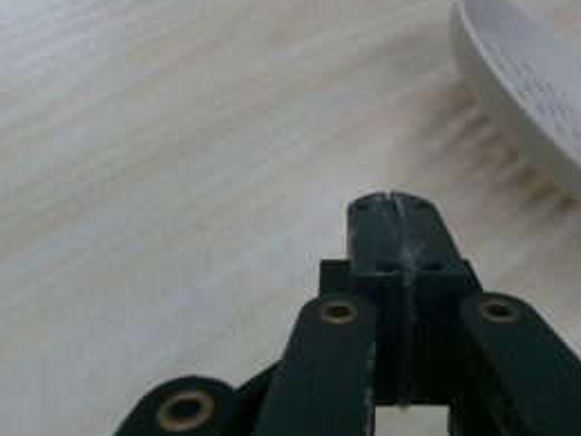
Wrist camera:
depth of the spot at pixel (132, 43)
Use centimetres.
20.1
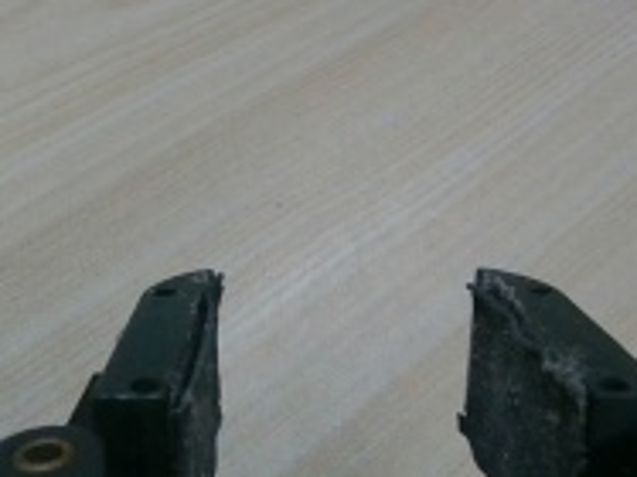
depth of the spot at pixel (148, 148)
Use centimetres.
18.4
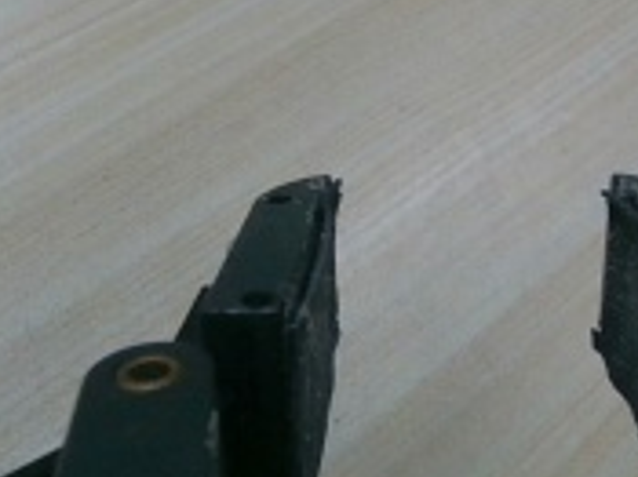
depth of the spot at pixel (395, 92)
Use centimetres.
18.1
